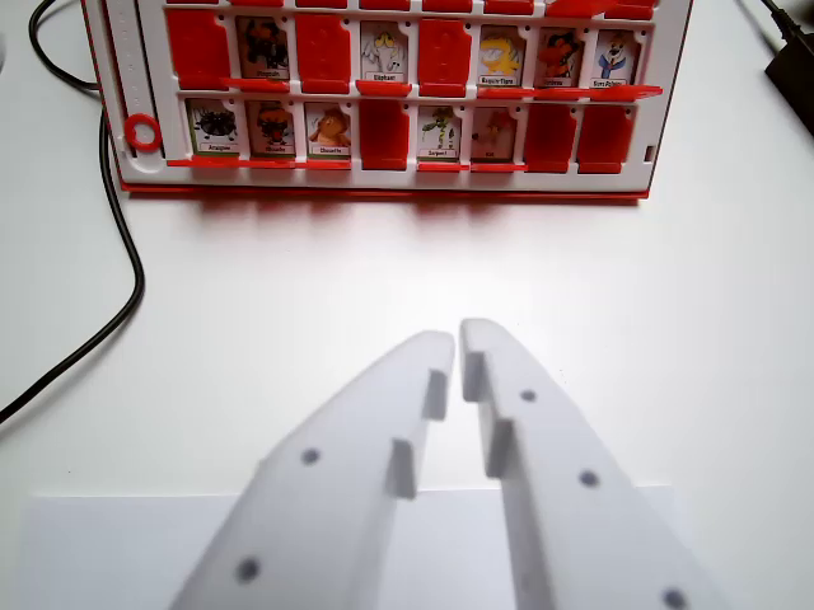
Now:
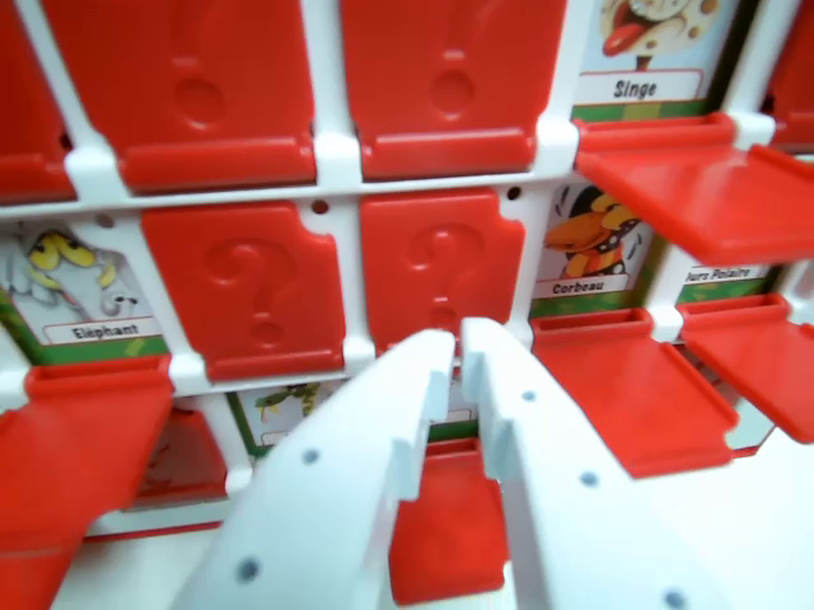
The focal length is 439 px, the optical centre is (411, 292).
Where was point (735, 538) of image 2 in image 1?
[637, 239]
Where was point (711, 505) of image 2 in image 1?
[625, 224]
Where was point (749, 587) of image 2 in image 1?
[646, 261]
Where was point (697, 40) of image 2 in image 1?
out of view
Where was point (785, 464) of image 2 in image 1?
[666, 214]
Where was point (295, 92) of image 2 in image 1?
out of view
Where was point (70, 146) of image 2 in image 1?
out of view
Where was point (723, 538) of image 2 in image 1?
[630, 238]
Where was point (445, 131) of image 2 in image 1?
out of view
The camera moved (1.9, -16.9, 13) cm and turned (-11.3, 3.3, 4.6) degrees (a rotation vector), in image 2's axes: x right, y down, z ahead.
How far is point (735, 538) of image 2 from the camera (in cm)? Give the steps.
In image 1: (637, 239)
Lens distortion: small
Without the rotation = (637, 239) rotated by (11.3, -3.3, -4.6) degrees = (607, 133)
Disparity in y = 133 - 538 = -405 px
Pixels from centre = 133 - 292 = -159 px
Depth = (focal length * move down - pixels from centre * move ahead) / disparity = (439 * (-16.9) - (-159) * 13) / (-405) = (-7419.1 - (-2067)) / (-405) = -5352.1 / (-405) = 13.2 cm
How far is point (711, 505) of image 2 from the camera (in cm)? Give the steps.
In image 1: (625, 224)
Lens distortion: small
Without the rotation = (625, 224) rotated by (11.3, -3.3, -4.6) degrees = (595, 118)
Disparity in y = 118 - 505 = -387 px
Pixels from centre = 118 - 292 = -174 px
Depth = (focal length * move down - pixels from centre * move ahead) / disparity = (439 * (-16.9) - (-174) * 13) / (-387) = (-7419.1 - (-2262)) / (-387) = -5157.1 / (-387) = 13.3 cm
